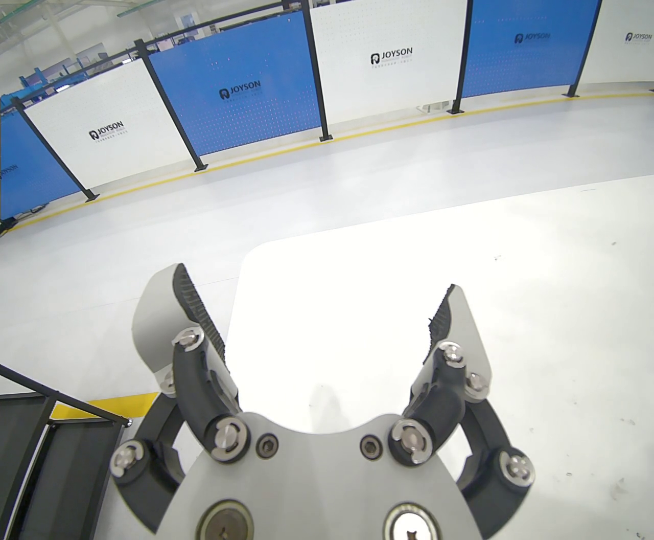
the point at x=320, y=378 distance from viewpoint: 0.27 metres
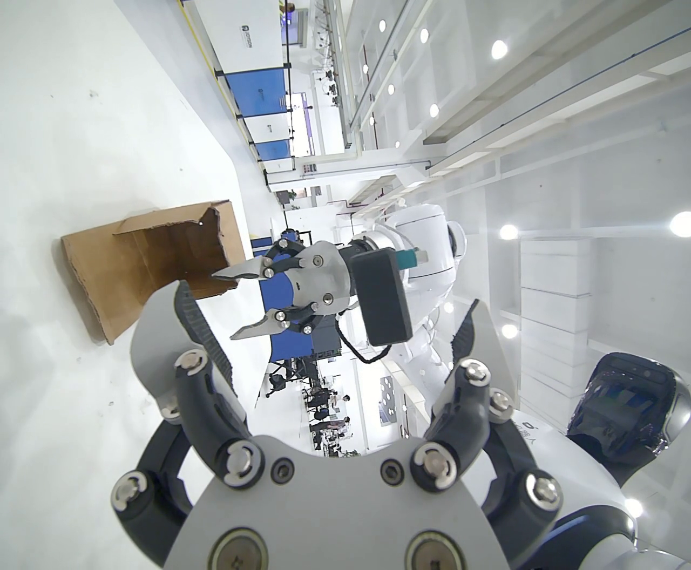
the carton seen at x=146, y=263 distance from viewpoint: 0.25 metres
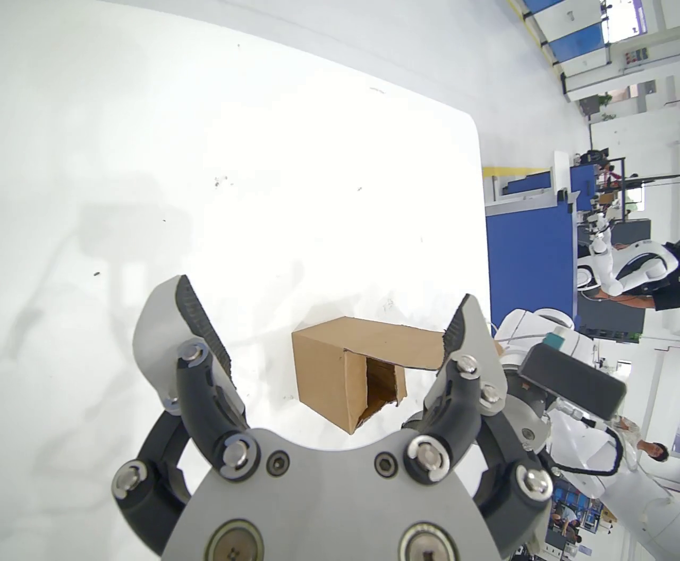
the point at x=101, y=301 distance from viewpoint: 0.17 metres
